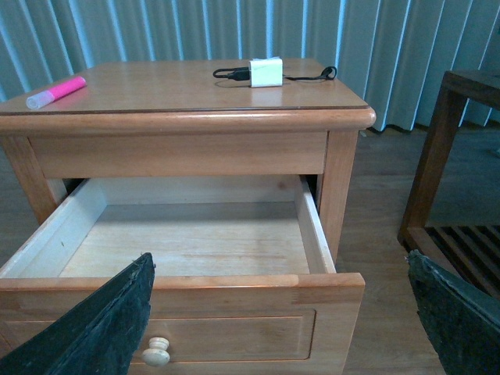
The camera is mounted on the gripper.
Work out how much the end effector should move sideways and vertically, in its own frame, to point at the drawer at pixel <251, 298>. 0.008 m left, 0.143 m down.
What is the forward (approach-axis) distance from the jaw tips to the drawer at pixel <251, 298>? 0.108 m.
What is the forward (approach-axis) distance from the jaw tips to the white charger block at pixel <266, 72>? 0.396 m.
